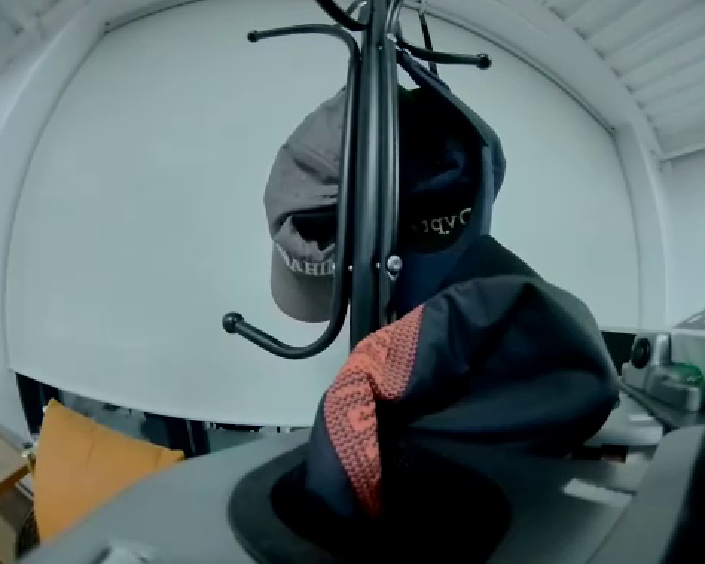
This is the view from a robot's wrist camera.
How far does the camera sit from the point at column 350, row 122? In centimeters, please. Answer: around 18.3 centimeters
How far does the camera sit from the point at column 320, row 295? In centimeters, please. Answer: around 25.1 centimeters
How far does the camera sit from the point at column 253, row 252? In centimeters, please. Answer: around 52.2 centimeters
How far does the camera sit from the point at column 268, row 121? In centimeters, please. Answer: around 56.0 centimeters
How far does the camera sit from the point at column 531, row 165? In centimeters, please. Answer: around 71.6 centimeters
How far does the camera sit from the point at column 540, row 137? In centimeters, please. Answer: around 75.8 centimeters
